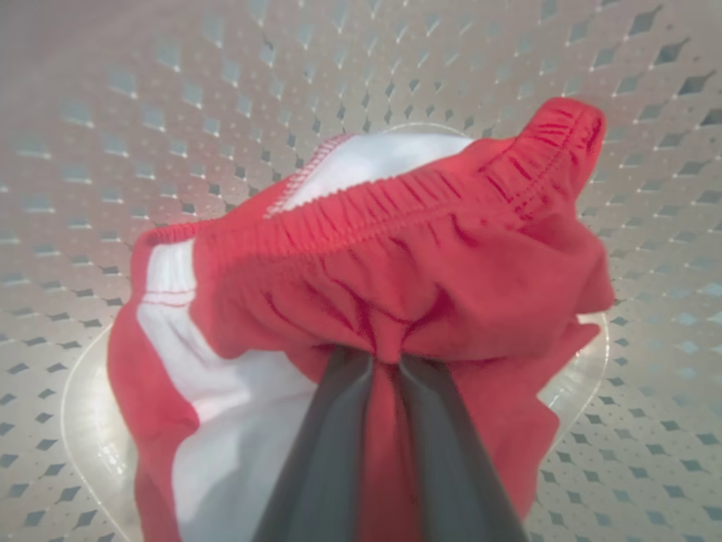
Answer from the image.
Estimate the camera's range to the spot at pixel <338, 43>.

14.6 cm

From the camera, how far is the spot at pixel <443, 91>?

16.2 cm

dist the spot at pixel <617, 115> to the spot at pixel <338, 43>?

10.6 cm

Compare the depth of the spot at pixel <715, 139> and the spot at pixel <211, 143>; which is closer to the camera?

the spot at pixel <715, 139>

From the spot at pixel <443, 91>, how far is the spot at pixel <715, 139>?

10.2 cm

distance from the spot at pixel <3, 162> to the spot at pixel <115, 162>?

3.2 cm

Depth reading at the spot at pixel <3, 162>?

11.0 cm

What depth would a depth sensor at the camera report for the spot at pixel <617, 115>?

11.8 cm

